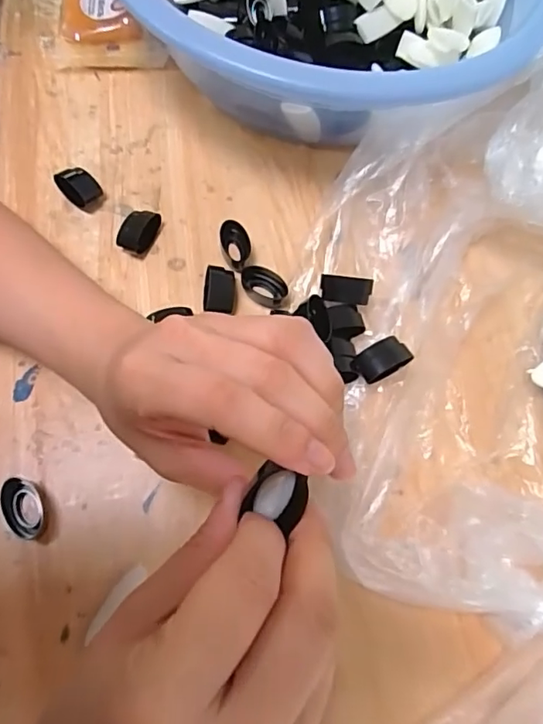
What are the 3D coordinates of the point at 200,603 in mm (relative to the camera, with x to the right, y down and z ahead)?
(-19, 61, 147)

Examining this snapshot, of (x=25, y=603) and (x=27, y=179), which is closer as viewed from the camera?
(x=25, y=603)

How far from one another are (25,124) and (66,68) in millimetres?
67

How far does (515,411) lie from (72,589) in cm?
27.3

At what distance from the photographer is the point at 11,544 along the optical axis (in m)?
0.298

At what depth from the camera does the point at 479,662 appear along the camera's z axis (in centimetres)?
29.6

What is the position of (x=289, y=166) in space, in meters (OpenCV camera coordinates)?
(0.014, -0.159, 0.399)

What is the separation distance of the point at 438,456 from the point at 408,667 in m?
0.110

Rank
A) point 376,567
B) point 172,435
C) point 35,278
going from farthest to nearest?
point 376,567 → point 35,278 → point 172,435

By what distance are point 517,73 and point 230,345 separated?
0.265 metres

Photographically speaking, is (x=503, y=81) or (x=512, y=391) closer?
(x=503, y=81)

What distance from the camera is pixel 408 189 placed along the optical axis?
36.0 centimetres

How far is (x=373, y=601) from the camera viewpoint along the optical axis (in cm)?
30.9

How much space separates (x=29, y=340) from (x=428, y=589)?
236 millimetres

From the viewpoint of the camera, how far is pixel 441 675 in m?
0.291

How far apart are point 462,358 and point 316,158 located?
0.189m

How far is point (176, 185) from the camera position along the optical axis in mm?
382

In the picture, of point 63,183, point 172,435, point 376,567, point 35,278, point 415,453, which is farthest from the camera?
point 63,183

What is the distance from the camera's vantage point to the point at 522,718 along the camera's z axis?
270 millimetres

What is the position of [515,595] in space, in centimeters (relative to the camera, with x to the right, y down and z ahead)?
(11.9, 11.1, 28.2)

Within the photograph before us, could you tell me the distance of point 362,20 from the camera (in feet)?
1.316

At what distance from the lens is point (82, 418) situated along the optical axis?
318 mm
